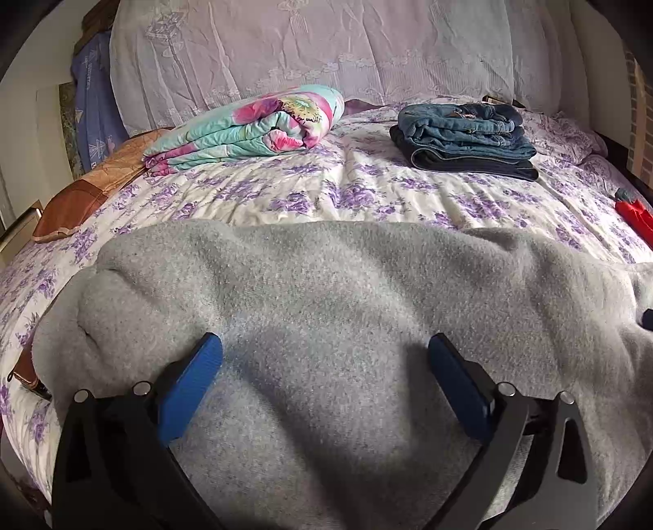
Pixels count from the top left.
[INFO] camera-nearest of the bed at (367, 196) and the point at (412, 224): The point at (412, 224)
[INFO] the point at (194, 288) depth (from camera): 0.106 m
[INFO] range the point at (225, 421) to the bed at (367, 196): 0.250 m
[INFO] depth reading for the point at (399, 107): 0.610 m
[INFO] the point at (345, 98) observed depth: 0.683 m
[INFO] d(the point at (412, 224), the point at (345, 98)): 0.765 m
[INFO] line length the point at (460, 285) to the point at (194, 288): 0.129 m
